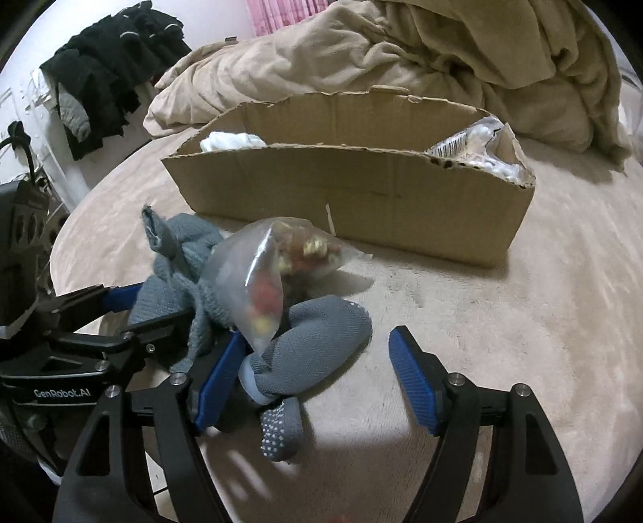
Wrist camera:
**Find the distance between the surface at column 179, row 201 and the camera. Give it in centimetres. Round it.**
24

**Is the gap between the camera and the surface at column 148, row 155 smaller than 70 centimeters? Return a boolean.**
True

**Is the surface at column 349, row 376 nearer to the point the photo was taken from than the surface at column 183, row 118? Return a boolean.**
True

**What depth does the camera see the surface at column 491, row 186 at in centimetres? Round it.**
9

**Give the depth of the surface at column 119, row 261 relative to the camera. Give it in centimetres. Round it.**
20

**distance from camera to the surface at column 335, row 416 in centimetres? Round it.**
10

